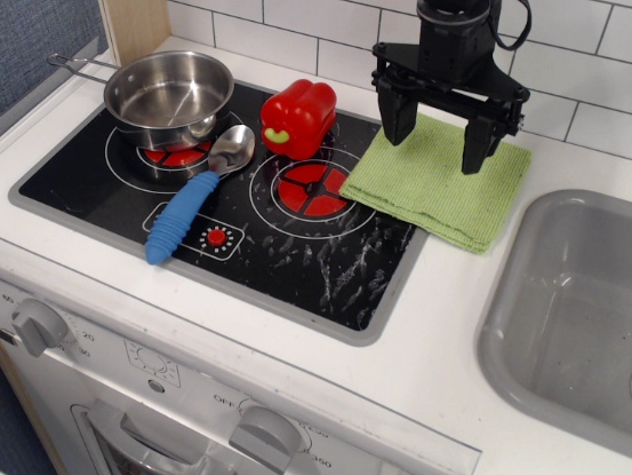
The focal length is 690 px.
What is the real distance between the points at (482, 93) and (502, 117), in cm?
2.1
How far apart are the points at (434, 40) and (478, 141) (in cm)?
6.9
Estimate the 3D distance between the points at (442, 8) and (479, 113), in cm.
7.1
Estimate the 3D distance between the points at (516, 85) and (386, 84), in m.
0.080
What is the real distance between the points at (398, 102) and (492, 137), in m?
0.066
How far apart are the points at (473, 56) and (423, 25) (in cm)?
3.7
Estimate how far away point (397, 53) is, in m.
0.442
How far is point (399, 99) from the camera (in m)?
0.454
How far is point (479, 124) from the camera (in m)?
0.417
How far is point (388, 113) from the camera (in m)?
0.464
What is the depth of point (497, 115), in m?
0.413
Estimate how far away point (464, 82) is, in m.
0.415
